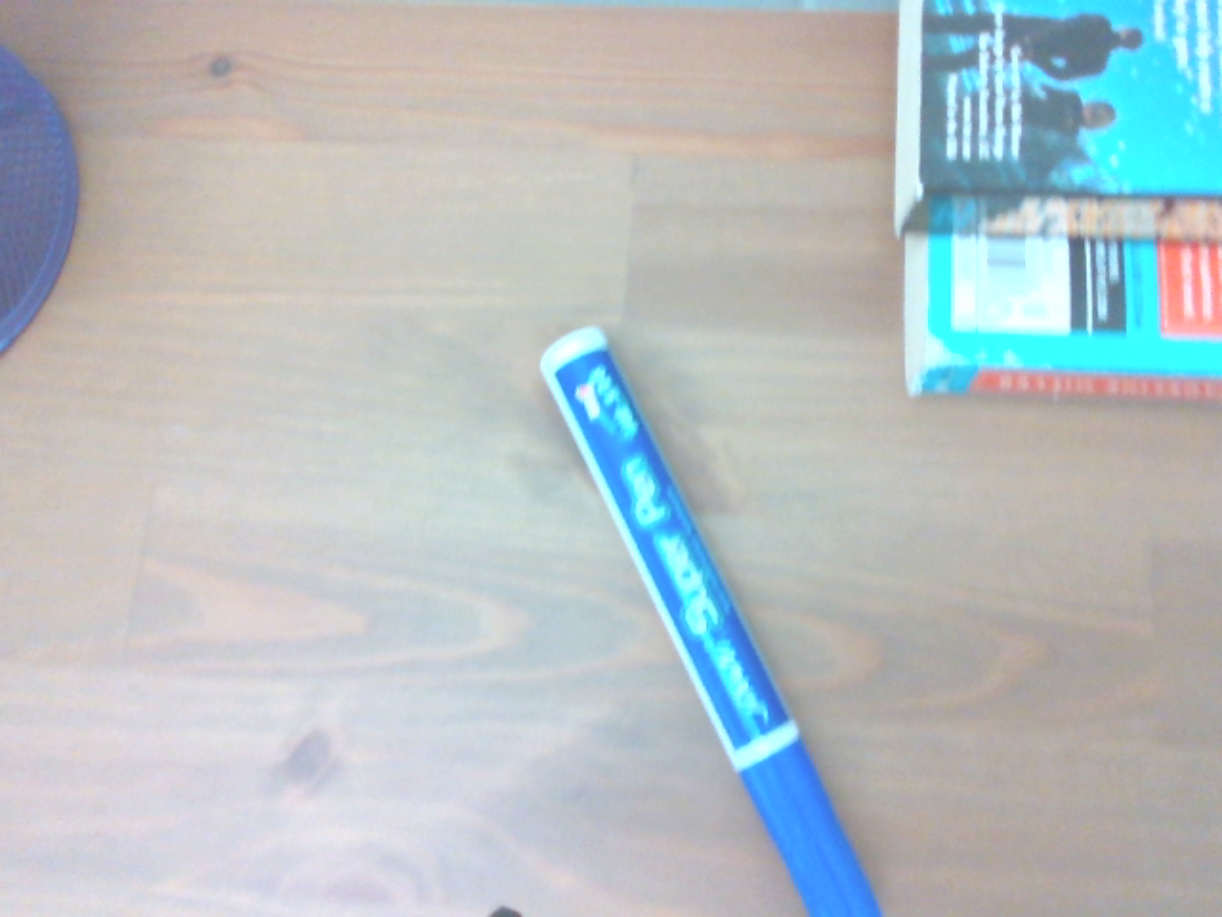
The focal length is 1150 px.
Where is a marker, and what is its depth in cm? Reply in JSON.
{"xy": [673, 574], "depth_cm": 26.6}
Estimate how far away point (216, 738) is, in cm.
27.7
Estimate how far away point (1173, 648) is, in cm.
27.3
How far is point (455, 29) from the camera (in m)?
0.317
